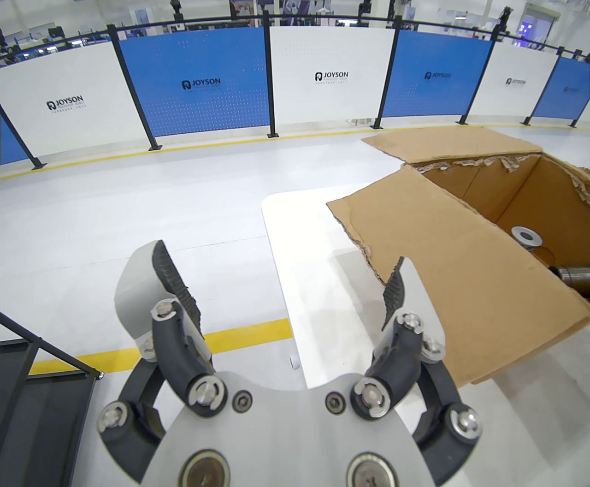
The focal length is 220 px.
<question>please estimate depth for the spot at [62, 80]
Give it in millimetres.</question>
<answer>1918 millimetres</answer>
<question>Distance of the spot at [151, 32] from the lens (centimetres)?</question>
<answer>192.5 centimetres</answer>
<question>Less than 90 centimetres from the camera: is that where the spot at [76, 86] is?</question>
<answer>no</answer>
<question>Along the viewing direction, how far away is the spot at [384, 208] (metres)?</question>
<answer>0.250 metres</answer>
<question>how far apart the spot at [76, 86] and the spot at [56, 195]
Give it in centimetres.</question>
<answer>113.8 centimetres</answer>
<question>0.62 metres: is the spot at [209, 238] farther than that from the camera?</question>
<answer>yes</answer>
